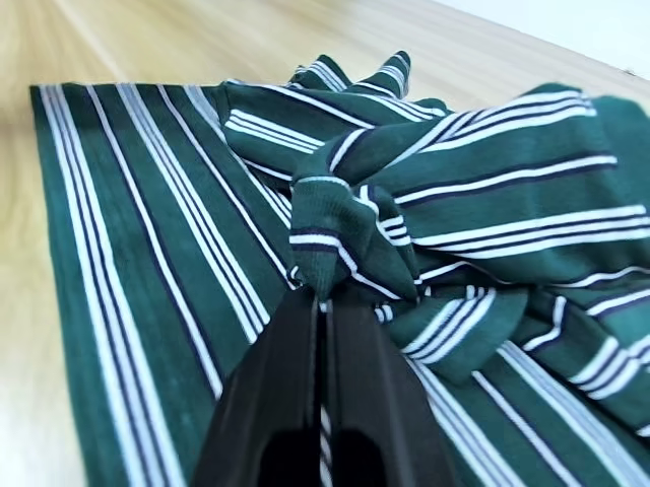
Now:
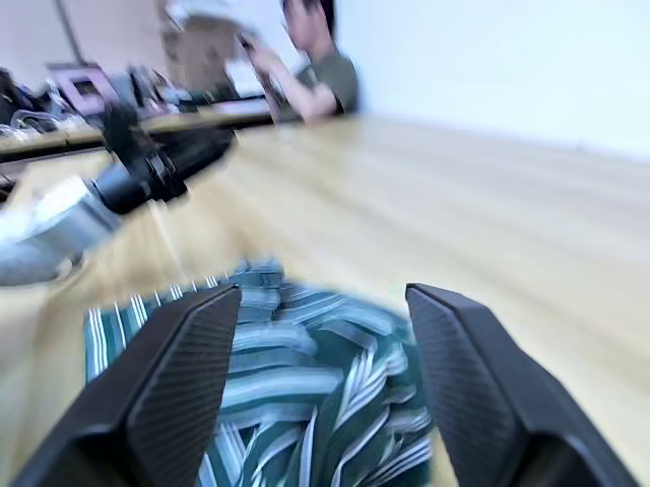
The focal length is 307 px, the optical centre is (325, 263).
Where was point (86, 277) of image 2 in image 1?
out of view
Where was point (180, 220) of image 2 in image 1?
[138, 42]
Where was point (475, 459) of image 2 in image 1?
on the gripper
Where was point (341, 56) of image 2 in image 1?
out of view
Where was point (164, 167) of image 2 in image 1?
out of view
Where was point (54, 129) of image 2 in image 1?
out of view
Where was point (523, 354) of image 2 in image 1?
on the gripper
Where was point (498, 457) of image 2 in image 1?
on the gripper
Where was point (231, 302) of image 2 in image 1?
on the gripper
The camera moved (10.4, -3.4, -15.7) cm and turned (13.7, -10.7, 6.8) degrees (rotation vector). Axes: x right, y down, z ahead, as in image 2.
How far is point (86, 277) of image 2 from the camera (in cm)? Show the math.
Same point in image 1: out of view, so can't triangulate
Depth ≈ 36.4 cm
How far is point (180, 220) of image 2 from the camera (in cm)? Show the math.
Same point in image 1: (138, 42)
Lens distortion: small
Corrected for the turn = (138, 42) rotated by (-13.7, 10.7, -6.8) degrees = (209, 167)
Disparity in y = 167 - 220 = -53 px
Pixels from centre = 167 - 263 = -96 px
Depth = (focal length * move down - pixels from centre * move ahead) / disparity = (307 * (-3.4) - (-96) * (-15.7)) / (-53) = (-1043.8 - 1507.2) / (-53) = -2551 / (-53) = 48.1 cm
